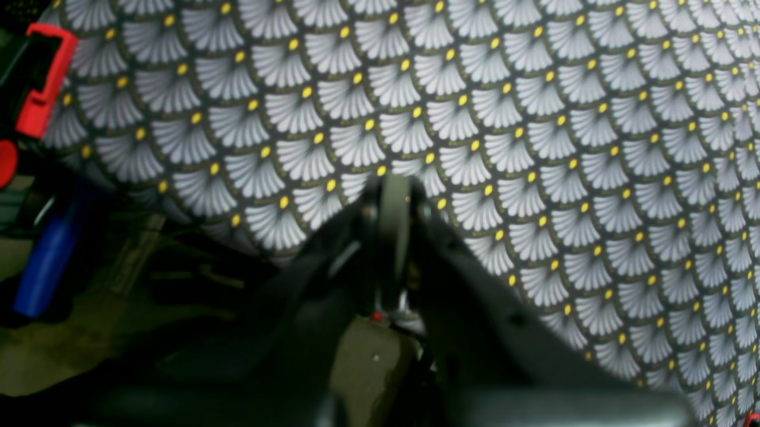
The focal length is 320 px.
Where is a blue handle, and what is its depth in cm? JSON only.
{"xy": [44, 267], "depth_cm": 17.8}
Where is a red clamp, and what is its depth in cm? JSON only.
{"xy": [56, 76], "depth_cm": 15.8}
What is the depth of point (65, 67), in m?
0.161
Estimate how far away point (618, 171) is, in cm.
19.4
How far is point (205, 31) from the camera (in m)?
0.171
